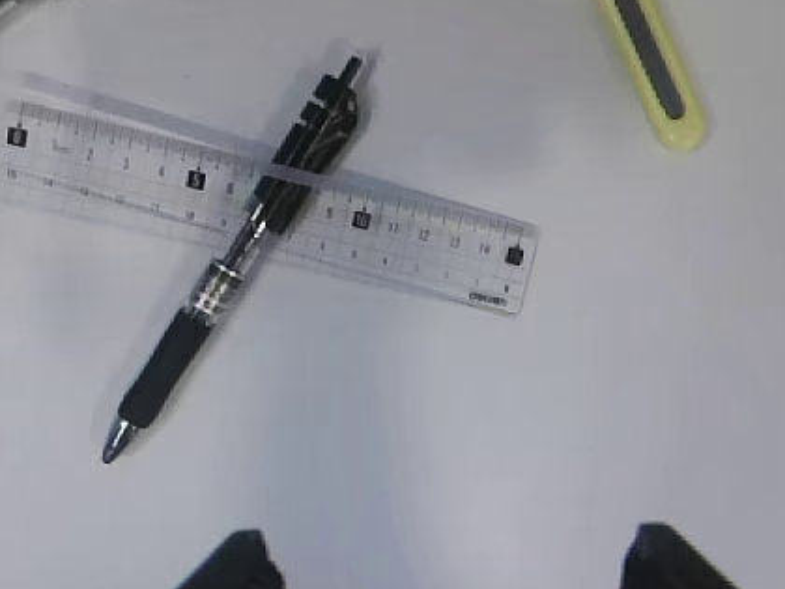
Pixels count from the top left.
1. Which way should the end effector shift to line up with the ruler, left or right?
Should be left.
2. What is the projected distance from the fingertips to the ruler along the approach direction? Measure in m.
0.17 metres forward.
